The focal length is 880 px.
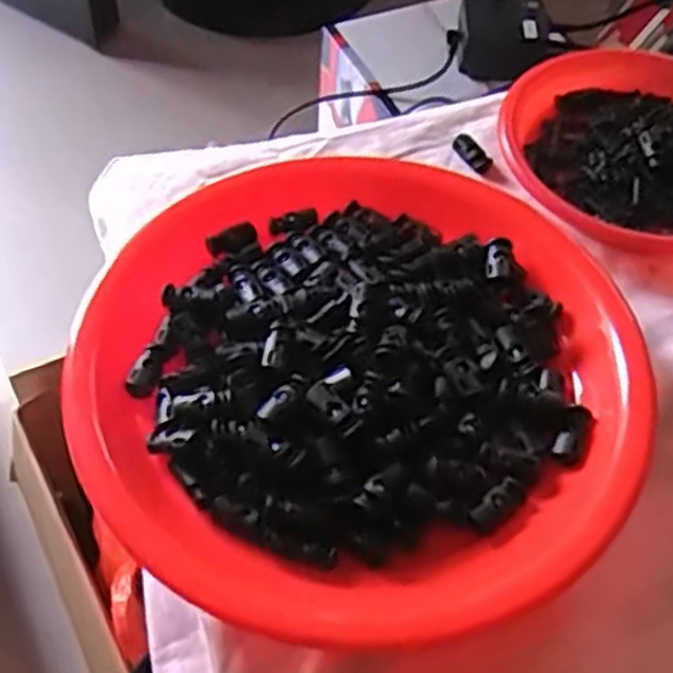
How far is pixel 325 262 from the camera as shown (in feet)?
1.482

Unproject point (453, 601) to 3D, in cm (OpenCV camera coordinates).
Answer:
(4.4, 10.0, 34.5)

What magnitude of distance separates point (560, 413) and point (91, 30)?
134.9 cm

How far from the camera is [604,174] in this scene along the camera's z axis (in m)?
0.511

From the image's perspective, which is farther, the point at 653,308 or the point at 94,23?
the point at 94,23

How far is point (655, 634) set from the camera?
38.1cm

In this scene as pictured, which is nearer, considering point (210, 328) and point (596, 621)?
point (596, 621)

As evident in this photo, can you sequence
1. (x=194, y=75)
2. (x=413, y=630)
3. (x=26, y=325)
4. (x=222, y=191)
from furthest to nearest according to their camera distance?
1. (x=26, y=325)
2. (x=194, y=75)
3. (x=222, y=191)
4. (x=413, y=630)

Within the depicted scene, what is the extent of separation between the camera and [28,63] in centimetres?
148.7

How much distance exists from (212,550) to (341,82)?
0.557 meters

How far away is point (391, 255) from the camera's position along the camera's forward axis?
17.93 inches

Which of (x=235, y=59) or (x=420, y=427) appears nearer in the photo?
(x=420, y=427)

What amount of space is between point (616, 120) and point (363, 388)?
0.268 m

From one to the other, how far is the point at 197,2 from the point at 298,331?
1.378 metres

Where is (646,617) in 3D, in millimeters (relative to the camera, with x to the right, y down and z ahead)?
(129, 116, 384)

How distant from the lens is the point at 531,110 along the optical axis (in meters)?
0.539

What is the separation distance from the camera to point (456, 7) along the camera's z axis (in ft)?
2.752

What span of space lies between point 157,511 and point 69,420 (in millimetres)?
55

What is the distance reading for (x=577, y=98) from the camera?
0.546m

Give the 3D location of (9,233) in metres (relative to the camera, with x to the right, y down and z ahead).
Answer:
(-0.694, -0.218, 1.821)

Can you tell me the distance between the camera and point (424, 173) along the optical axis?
0.475 metres

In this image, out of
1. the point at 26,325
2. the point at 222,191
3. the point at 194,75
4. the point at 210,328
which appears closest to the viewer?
the point at 210,328

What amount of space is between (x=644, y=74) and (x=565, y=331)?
21.2 cm
